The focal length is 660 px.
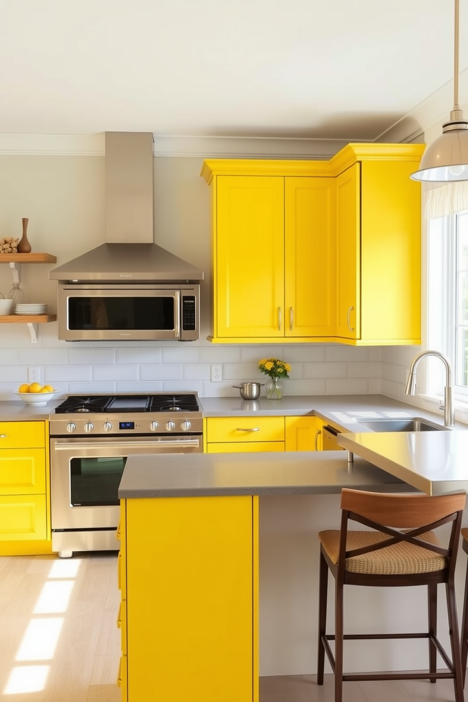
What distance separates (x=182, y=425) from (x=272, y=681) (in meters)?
1.72

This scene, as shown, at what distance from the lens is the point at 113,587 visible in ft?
11.5

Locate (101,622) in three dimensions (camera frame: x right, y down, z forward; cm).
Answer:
(-62, 127, 310)

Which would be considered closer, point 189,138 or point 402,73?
point 402,73

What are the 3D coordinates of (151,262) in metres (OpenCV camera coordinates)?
(-0.50, -0.54, 4.06)

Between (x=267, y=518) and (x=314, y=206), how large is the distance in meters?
2.39

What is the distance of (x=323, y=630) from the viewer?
2.30 metres

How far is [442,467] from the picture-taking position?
6.00 feet

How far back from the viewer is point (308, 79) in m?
3.28

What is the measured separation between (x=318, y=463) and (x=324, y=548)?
308 millimetres

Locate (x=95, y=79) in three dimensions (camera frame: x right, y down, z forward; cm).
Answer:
(-68, -134, 326)

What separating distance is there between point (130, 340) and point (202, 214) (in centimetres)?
98

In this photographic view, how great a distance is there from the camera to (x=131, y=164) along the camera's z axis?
4.25 m

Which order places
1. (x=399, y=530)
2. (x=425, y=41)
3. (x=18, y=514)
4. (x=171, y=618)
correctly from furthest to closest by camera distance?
(x=18, y=514)
(x=425, y=41)
(x=399, y=530)
(x=171, y=618)

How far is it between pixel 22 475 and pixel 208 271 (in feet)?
5.80

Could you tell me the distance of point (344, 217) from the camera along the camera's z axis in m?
4.02

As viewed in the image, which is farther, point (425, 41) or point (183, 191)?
point (183, 191)

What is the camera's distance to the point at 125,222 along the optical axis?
4.28 metres

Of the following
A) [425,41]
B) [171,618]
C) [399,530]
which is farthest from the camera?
[425,41]

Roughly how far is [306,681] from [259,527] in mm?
592

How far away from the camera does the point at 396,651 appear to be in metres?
2.46

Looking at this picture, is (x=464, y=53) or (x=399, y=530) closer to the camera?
(x=399, y=530)

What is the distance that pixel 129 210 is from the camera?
427cm
